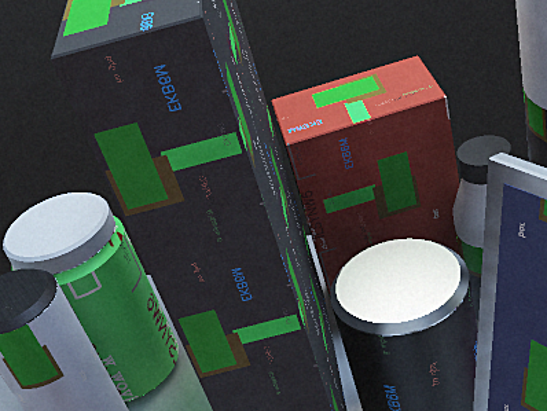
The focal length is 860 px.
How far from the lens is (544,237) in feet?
1.115

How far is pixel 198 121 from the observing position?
31.2 cm

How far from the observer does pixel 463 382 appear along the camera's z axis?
451 mm

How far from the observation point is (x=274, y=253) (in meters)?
0.347

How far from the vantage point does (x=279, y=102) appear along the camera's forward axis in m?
0.535

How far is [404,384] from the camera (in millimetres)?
440

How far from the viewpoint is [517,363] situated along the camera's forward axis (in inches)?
14.78
